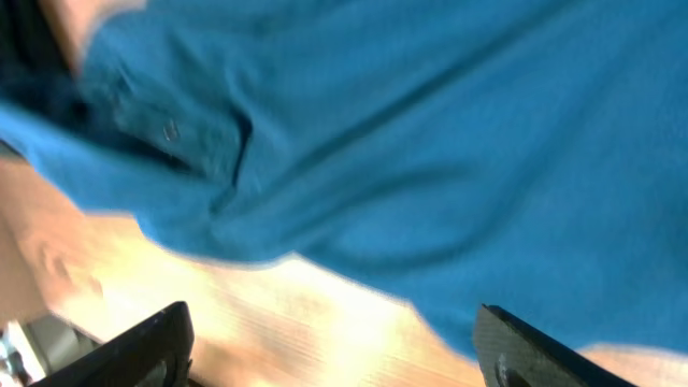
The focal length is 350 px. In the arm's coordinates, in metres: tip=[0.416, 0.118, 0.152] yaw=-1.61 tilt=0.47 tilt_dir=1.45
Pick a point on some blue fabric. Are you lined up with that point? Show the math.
Blue fabric: at (435, 141)
Going straight down, the gripper lands at: (453, 162)
Offset right in the picture ≈ -0.013 m
Offset up in the picture ≈ 0.013 m
Picture right, in the arm's axes = (cos(yaw), sin(yaw)) = (cos(-1.61), sin(-1.61)) = (-0.039, -0.999)
Picture up, in the arm's axes = (-sin(yaw), cos(yaw)) = (0.999, -0.039)
Move = offset right * picture right + offset up * picture up = -0.013 * (-0.039, -0.999) + 0.013 * (0.999, -0.039) = (0.013, 0.012) m
New position = tip + move = (0.416, 0.118) + (0.013, 0.012) = (0.429, 0.130) m
Length of the move = sqrt(0.013^2 + 0.012^2) = 0.018 m
Lined up (within 0.02 m)? 0.018 < 0.02, so yes
